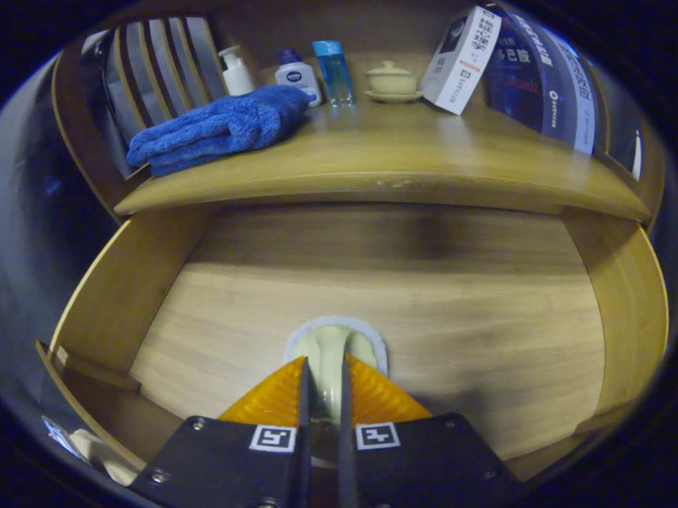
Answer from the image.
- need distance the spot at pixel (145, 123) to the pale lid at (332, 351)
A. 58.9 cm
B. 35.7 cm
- B.
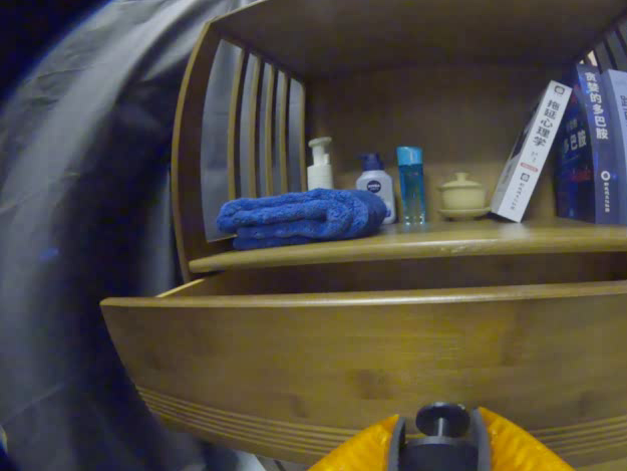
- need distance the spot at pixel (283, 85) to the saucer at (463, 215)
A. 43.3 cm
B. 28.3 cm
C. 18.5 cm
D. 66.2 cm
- A.
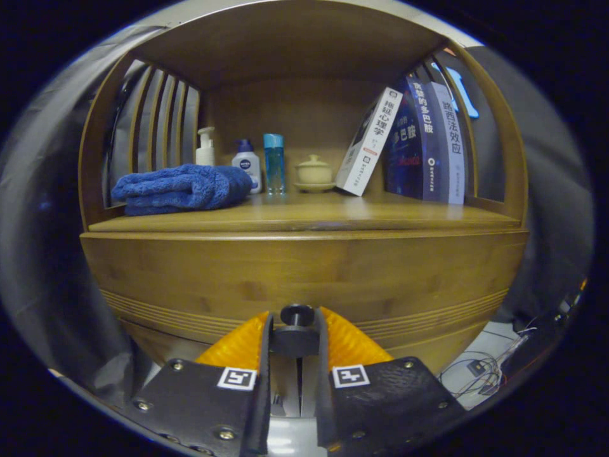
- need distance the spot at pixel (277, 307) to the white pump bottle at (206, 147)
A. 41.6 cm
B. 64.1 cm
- A.
